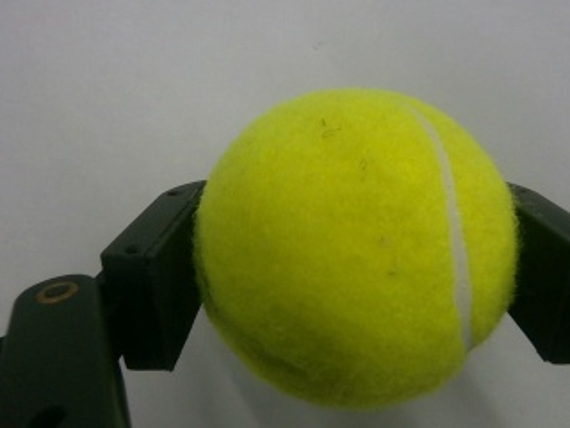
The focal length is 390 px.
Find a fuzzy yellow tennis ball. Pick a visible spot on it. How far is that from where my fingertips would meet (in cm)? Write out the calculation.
Where the fingertips would meet: at (347, 236), depth ~ 11.2 cm
Fuzzy yellow tennis ball: at (355, 241), depth ~ 6.2 cm
Forward = object depth - fingertip depth = 6.2 - 11.2 = -5.0 cm
Right of the fingertips ~ -0.3 cm
Down from the fingertips ~ -0.2 cm
Total distance = sqrt(forward**2 + right**2 + down**2) = sqrt((-5.0)**2 + (-0.3)**2 + (-0.2)**2) = 5.0 cm
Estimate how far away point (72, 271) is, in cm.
12.3
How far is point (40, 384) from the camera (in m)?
0.050
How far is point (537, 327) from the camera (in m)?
0.081
